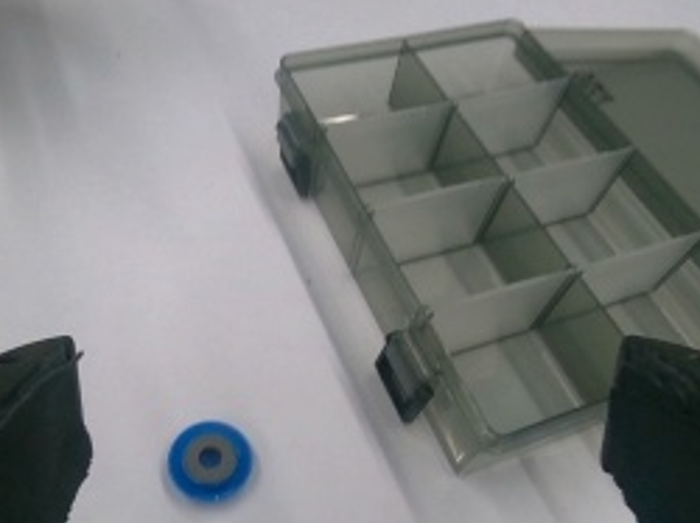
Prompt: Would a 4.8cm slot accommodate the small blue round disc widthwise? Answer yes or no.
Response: Yes.

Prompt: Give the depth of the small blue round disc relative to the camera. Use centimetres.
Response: Approx. 21.3cm.

